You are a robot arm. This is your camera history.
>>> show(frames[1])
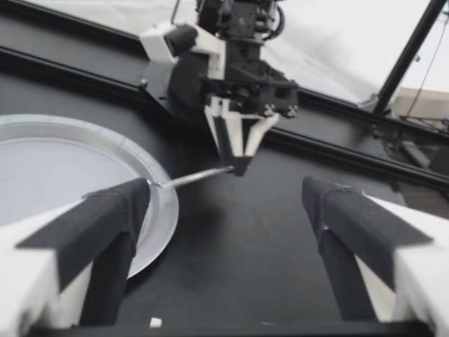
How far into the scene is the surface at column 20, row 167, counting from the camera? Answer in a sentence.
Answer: The surface at column 20, row 167 sits 18.6 inches from the camera.
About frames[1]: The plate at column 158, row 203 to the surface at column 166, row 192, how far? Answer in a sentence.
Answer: As the crow flies, the plate at column 158, row 203 to the surface at column 166, row 192 is 0.7 inches.
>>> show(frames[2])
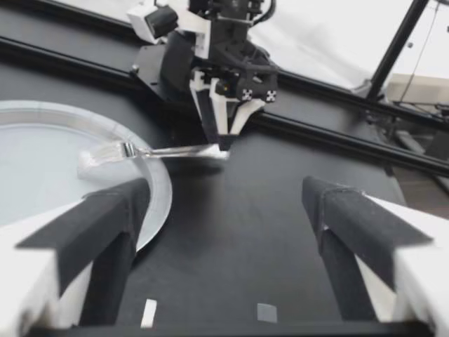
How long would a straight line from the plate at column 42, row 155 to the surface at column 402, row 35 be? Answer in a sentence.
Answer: The straight-line distance between the plate at column 42, row 155 and the surface at column 402, row 35 is 23.3 inches.
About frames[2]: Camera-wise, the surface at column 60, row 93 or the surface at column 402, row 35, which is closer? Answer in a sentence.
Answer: Measured from the camera, the closer of the surface at column 60, row 93 and the surface at column 402, row 35 is the surface at column 60, row 93.
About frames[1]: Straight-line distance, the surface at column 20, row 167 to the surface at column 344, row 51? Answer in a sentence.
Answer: The surface at column 344, row 51 lies at a distance from the surface at column 20, row 167 of about 25.7 inches.
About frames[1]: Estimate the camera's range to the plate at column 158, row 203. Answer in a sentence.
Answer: From where the picture was taken, the plate at column 158, row 203 is about 19.1 inches away.
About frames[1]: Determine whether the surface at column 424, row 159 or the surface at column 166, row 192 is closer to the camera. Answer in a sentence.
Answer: From the camera's viewpoint, the closer of the surface at column 424, row 159 and the surface at column 166, row 192 is the surface at column 166, row 192.
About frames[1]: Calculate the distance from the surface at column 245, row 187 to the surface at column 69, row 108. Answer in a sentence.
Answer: The distance of the surface at column 245, row 187 from the surface at column 69, row 108 is about 9.8 inches.
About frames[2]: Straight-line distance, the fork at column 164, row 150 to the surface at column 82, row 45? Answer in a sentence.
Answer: The distance of the fork at column 164, row 150 from the surface at column 82, row 45 is about 10.8 inches.
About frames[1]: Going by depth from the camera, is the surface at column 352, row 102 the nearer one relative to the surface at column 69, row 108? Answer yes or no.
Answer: no
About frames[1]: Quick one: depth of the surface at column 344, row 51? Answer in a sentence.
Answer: Along the camera's viewing axis, the surface at column 344, row 51 is 35.2 inches out.
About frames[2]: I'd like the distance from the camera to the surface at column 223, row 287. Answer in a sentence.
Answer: The distance from the camera to the surface at column 223, row 287 is 16.4 inches.
